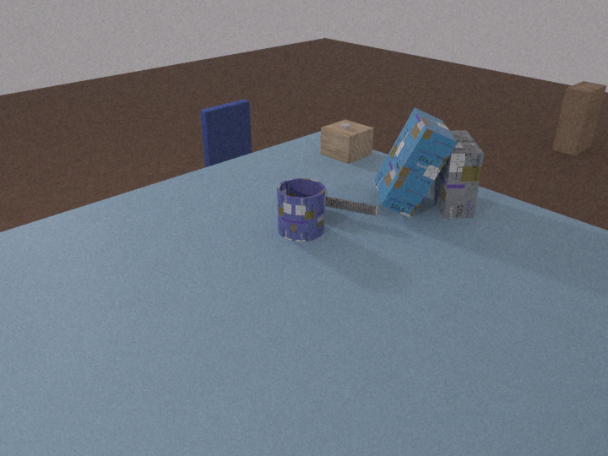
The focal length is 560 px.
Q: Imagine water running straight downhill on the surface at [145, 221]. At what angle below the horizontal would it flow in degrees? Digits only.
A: 0
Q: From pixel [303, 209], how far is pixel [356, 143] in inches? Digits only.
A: 12.1
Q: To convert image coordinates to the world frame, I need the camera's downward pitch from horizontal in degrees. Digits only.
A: 29
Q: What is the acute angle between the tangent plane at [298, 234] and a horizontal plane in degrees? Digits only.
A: 90
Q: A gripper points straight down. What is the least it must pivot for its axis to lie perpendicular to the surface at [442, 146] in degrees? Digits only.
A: 90
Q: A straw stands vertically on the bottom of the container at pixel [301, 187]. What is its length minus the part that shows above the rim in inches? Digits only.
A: 2.4
